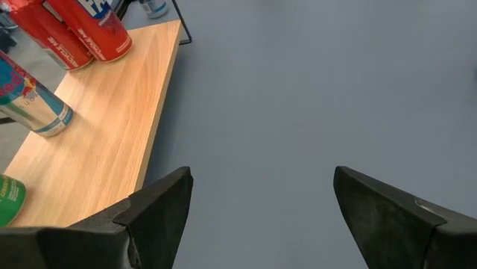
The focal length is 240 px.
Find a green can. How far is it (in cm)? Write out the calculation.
Pixel: (12, 187)
Opposite edges: (13, 178), (13, 220)
Size in the image = 220 − 178 = 42 px
True size ≈ 4.3 cm
Depth = focal length × true size / size in the image = 240 × 4.3 / 42 = 24.6 cm
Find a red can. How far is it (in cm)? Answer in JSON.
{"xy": [32, 14], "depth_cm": 32.6}
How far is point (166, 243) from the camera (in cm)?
8.1
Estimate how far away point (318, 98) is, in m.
0.328
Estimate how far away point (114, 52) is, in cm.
38.2
